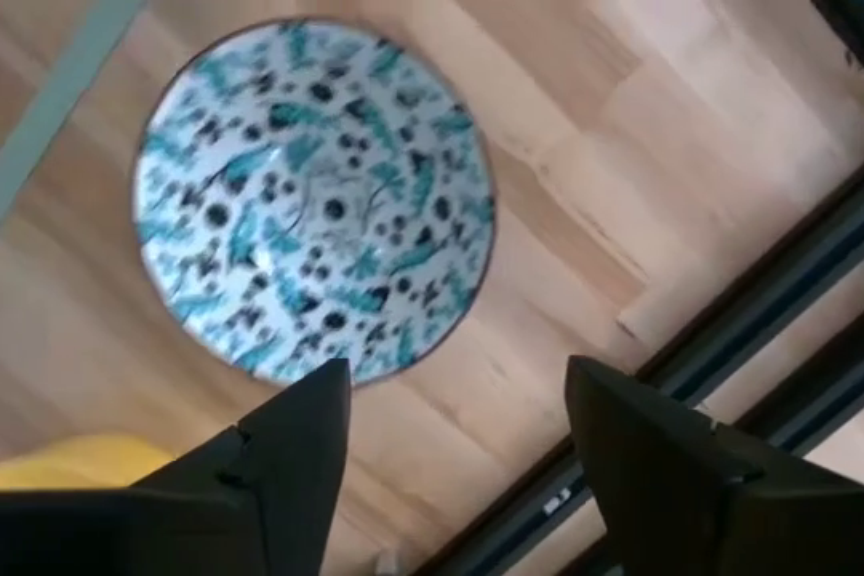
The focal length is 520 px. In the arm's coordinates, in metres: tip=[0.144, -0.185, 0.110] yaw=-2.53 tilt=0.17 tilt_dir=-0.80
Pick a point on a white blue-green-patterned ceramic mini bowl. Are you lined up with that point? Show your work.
White blue-green-patterned ceramic mini bowl: at (316, 207)
Where the gripper would land: (447, 284)
Gap right in the image: about -0.056 m
Gap up in the image: about 0.030 m
Image right, in the arm's axes = (cos(yaw), sin(yaw)) = (cos(-2.53), sin(-2.53)) = (-0.819, -0.574)
Image up, in the arm's axes = (-sin(yaw), cos(yaw)) = (0.574, -0.819)
Move = gap right * image right + gap up * image up = -0.056 * (-0.819, -0.574) + 0.030 * (0.574, -0.819) = (0.063, 0.008) m
New position = tip + move = (0.144, -0.185) + (0.063, 0.008) = (0.207, -0.177) m
Distance to move = sqrt(0.063^2 + 0.008^2) = 0.064 m
Lined up (within 0.02 m)? 0.064 >= 0.02, so no
